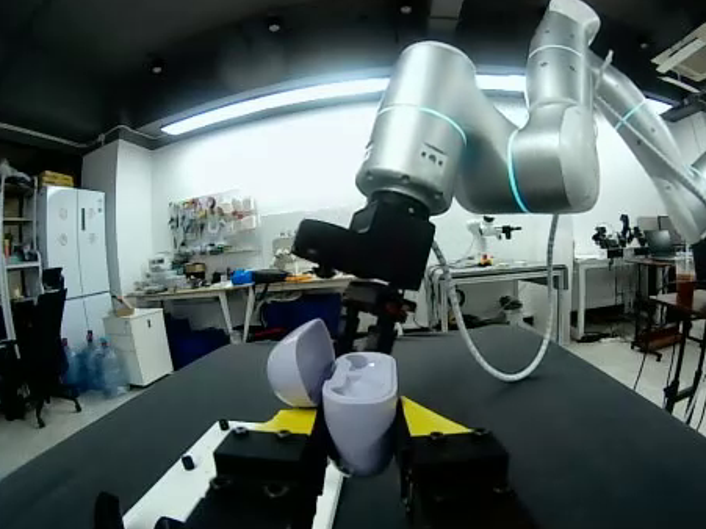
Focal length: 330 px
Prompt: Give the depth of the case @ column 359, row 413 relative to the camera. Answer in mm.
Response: 95

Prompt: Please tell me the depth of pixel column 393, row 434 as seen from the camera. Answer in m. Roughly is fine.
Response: 0.10

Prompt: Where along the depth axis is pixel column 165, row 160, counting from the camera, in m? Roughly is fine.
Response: 3.44

